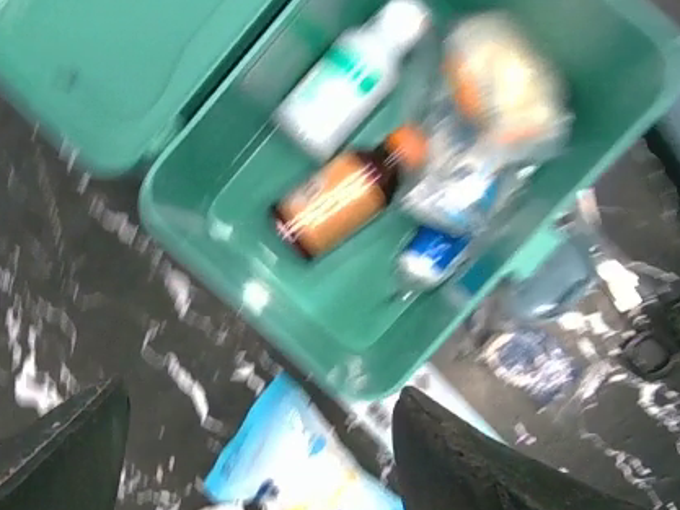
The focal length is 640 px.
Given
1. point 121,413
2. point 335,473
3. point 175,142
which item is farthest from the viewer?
point 335,473

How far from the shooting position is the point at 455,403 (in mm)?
421

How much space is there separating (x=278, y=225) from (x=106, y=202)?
12.9 cm

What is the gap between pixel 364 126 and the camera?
1.382 ft

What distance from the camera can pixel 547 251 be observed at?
0.299m

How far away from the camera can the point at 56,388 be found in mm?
420

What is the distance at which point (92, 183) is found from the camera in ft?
1.384

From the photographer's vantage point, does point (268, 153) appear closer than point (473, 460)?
No

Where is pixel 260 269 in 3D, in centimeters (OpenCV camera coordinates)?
(-5.3, 1.0, 41.8)

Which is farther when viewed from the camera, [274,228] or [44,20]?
[274,228]

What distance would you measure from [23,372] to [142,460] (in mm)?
104

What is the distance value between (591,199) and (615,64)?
0.107m

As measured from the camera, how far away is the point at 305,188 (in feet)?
1.249

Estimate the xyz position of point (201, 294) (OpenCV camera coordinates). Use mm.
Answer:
(-93, 26, 422)

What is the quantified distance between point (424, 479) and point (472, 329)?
0.317m

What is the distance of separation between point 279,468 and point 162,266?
154 mm

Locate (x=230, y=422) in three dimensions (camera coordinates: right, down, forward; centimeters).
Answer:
(-7.4, 11.4, 42.2)

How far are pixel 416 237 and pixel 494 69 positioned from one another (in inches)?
4.04

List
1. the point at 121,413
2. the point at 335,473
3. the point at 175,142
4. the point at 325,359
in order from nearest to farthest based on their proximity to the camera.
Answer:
1. the point at 121,413
2. the point at 175,142
3. the point at 325,359
4. the point at 335,473

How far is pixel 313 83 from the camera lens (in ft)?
1.249

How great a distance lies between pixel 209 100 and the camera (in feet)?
0.979

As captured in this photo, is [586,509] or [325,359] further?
[325,359]

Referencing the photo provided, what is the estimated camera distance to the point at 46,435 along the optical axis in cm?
9.7
